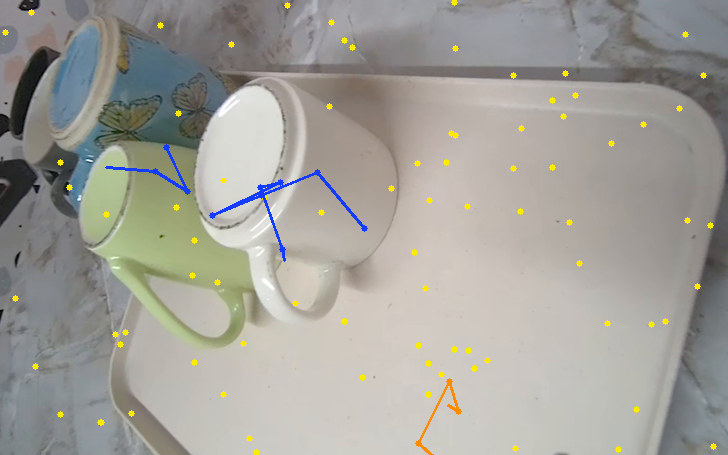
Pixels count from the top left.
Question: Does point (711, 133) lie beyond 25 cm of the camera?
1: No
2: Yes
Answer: 1

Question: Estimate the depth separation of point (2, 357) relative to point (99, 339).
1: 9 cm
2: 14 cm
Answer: 2

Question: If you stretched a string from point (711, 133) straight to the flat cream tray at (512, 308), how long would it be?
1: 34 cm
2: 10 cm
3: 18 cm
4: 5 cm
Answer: 2

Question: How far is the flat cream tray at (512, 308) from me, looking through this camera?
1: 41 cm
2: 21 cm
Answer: 2

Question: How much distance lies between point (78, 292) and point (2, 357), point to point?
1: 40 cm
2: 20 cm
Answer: 2

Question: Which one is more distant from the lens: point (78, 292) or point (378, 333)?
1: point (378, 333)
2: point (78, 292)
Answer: 2

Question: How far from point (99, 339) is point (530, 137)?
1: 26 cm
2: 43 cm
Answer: 2

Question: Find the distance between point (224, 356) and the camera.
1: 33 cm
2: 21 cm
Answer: 1

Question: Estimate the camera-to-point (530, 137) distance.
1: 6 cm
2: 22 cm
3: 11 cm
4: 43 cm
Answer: 2

